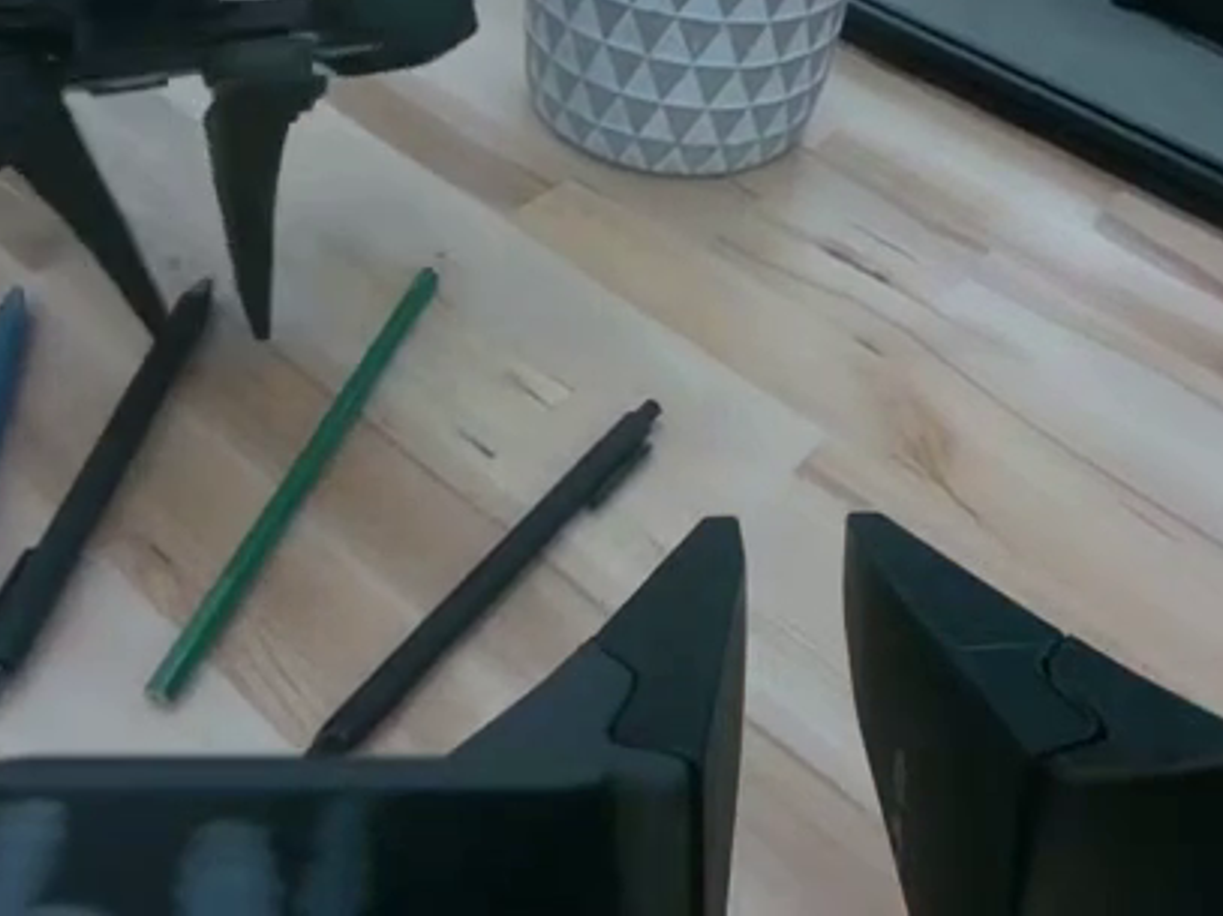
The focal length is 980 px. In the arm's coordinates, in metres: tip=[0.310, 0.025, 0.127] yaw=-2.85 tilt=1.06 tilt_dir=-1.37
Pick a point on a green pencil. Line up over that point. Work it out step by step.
Green pencil: pixel (211, 614)
Where the gripper would land: (640, 876)
Offset right in the picture ≈ -0.112 m
Offset up in the picture ≈ 0.057 m
Picture right, in the arm's axes = (cos(yaw), sin(yaw)) = (cos(-2.85), sin(-2.85)) = (-0.958, -0.287)
Picture up, in the arm's axes = (-sin(yaw), cos(yaw)) = (0.287, -0.958)
Move = offset right · picture right + offset up · picture up = -0.112 · (-0.958, -0.287) + 0.057 · (0.287, -0.958) = (0.124, -0.022) m
Goal = tip + move = (0.310, 0.025) + (0.124, -0.022) = (0.434, 0.003) m
Length of the move = √(0.124² + (-0.022)²) = 0.126 m
Lined up already (within 0.02 m)? 0.126 ≥ 0.02, so no
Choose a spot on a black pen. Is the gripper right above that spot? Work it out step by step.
Black pen: pixel (40, 575)
Where the gripper would land: (640, 876)
Offset right in the picture ≈ -0.157 m
Offset up in the picture ≈ 0.063 m
Picture right, in the arm's axes = (cos(yaw), sin(yaw)) = (cos(-2.85), sin(-2.85)) = (-0.958, -0.287)
Picture up, in the arm's axes = (-sin(yaw), cos(yaw)) = (0.287, -0.958)
Move = offset right · picture right + offset up · picture up = -0.157 · (-0.958, -0.287) + 0.063 · (0.287, -0.958) = (0.168, -0.015) m
Goal = tip + move = (0.310, 0.025) + (0.168, -0.015) = (0.478, 0.010) m
Length of the move = √(0.168² + (-0.015)²) = 0.169 m
Lined up (within 0.02 m)? 0.169 ≥ 0.02, so no
